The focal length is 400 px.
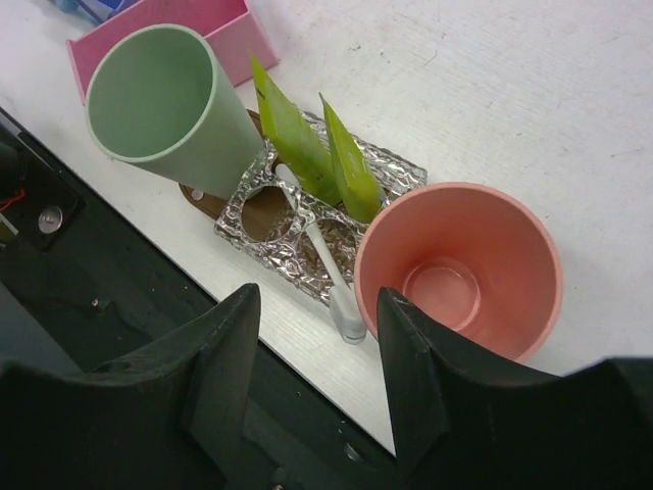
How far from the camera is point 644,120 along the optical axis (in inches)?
12.22

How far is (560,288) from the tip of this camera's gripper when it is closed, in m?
0.101

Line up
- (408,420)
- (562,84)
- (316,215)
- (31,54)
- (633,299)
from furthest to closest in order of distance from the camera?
(31,54) → (562,84) → (633,299) → (316,215) → (408,420)

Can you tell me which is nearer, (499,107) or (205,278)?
(499,107)

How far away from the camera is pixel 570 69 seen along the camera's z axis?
0.330 metres

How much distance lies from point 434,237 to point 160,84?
21.1 centimetres

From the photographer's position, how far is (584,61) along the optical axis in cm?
32.8

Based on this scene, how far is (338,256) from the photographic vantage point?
0.241m

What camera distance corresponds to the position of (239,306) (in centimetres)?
11.6

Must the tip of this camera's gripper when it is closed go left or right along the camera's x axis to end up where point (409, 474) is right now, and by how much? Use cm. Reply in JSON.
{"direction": "right", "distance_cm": 2.3}

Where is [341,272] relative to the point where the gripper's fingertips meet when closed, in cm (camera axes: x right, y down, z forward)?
(1.3, -0.2, 8.6)

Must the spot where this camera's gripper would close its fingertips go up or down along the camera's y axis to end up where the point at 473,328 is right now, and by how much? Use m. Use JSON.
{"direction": "down", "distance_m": 0.038}

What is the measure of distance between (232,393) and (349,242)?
0.148 meters

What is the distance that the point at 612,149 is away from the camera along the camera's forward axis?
0.312m

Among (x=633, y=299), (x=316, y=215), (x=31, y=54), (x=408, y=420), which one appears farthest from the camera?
(x=31, y=54)

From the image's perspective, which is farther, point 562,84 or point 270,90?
point 562,84

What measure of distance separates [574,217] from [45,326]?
496 mm

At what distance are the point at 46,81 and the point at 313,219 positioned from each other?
1.385 ft

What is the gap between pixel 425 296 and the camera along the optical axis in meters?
0.296

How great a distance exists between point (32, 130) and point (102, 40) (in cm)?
16.4

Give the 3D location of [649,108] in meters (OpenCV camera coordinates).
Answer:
(0.254, -0.105, 0.311)

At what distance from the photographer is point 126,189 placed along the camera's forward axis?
410mm

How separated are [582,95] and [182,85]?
314 mm

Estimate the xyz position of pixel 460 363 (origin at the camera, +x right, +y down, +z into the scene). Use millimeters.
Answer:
(26, 23, 76)

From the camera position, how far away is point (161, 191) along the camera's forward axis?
400 mm

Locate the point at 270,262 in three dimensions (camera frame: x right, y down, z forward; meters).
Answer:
(-0.032, 0.012, 0.244)

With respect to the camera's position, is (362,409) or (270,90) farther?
(362,409)
